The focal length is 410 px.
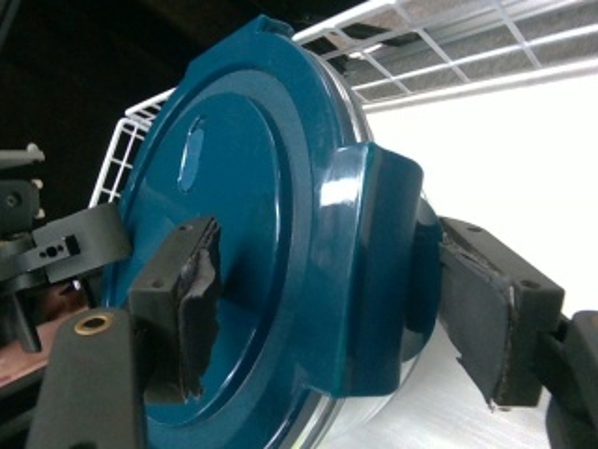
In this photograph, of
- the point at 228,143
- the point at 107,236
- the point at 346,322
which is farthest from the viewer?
the point at 107,236

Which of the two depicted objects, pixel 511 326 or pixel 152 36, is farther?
pixel 152 36

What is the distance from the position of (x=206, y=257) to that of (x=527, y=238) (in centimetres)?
9.9

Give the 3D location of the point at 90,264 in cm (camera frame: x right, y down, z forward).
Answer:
(-8.4, 1.6, 16.1)

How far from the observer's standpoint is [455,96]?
0.159 meters

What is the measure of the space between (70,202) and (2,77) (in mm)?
338

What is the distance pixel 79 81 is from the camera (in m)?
1.092

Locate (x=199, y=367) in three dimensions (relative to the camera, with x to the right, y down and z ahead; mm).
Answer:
(-18, 26, 73)

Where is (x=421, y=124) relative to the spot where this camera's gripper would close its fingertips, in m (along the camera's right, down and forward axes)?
(0.044, -0.048, 0.055)

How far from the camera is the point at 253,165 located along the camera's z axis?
0.315 ft

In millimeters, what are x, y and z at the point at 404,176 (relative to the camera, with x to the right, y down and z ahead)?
(18, -8, 71)

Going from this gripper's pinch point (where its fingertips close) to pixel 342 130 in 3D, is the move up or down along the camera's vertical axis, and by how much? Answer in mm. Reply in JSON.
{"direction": "up", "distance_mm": 24}

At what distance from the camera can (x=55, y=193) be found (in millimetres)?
1066

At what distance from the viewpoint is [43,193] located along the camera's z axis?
3.440 ft

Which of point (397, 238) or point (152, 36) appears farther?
point (152, 36)

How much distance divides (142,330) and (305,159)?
0.142ft

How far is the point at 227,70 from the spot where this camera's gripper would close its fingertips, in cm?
6.5

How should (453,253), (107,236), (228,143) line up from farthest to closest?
1. (107,236)
2. (228,143)
3. (453,253)

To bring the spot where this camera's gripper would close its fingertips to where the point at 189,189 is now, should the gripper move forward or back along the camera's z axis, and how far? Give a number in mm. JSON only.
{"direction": "forward", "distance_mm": 23}

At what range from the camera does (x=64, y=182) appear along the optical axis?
1081 mm

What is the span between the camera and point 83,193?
1113 mm

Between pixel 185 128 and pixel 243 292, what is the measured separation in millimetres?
92

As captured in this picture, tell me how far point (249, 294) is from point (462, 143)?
0.346 feet

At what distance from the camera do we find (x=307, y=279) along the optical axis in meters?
0.071

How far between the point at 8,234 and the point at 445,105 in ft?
0.773

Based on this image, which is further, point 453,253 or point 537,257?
point 537,257

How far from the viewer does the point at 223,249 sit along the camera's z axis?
0.099m
